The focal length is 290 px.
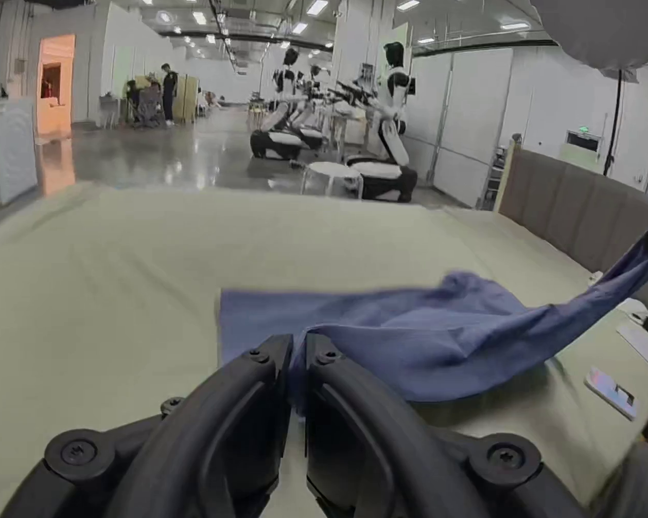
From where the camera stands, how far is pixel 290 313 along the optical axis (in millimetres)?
481

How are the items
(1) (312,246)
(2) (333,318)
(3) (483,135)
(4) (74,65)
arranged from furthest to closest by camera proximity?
(4) (74,65) > (3) (483,135) > (1) (312,246) > (2) (333,318)

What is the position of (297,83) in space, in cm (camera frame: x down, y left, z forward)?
(-246.9, 34.2, 360.8)

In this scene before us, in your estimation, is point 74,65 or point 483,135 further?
point 74,65

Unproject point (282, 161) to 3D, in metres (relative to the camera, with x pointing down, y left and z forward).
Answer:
(-1.353, 0.566, 3.866)

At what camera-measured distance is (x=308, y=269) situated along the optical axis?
62.6 cm

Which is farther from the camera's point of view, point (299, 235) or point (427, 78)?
point (427, 78)

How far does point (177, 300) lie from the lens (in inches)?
17.83

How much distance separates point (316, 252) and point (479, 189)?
2.749m

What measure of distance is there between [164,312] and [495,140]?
3.092 meters

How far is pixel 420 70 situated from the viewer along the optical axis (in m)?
3.508

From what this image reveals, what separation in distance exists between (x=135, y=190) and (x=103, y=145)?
14.501ft

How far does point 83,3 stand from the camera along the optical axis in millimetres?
3158

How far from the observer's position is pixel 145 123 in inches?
212.71

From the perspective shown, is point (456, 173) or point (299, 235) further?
point (456, 173)

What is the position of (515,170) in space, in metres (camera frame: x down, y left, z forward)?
(-0.391, -0.949, 1.198)

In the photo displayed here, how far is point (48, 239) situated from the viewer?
48.9 cm

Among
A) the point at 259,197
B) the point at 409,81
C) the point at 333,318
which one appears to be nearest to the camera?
the point at 333,318

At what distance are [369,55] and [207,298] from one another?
21.163 feet

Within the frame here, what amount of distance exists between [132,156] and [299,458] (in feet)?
14.110

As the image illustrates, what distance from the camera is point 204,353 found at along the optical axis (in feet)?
1.224

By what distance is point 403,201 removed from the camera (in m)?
2.810

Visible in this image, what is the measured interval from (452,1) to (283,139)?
7.531 m
